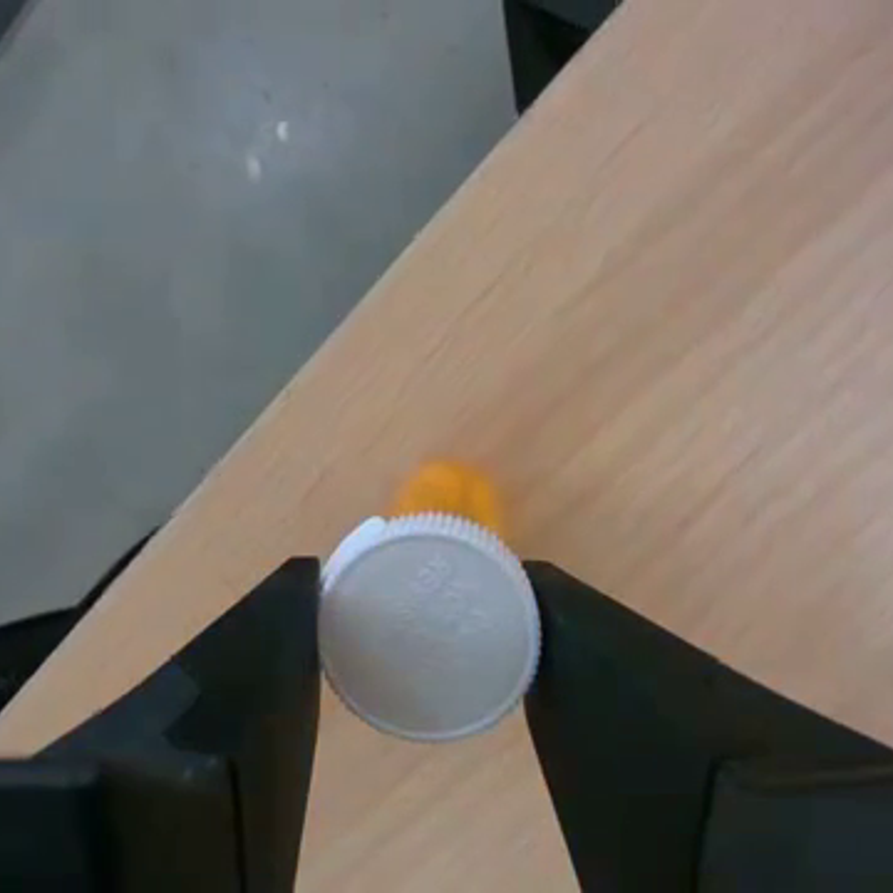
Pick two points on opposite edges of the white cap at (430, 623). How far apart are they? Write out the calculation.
Actual size ≈ 2.6 cm
Opposite edges: (430, 514), (430, 740)
Size in pixels = 740 - 514 = 226 px
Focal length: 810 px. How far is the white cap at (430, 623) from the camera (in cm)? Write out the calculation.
Distance = focal length * actual size / size in pixels = 810 * 2.6 / 226 = 9.3 cm
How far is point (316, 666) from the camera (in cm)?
9.1
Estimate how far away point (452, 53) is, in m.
1.12
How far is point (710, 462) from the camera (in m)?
0.14
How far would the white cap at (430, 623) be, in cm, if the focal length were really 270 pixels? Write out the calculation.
Distance = focal length * actual size / size in pixels = 270 * 2.6 / 226 = 3.1 cm
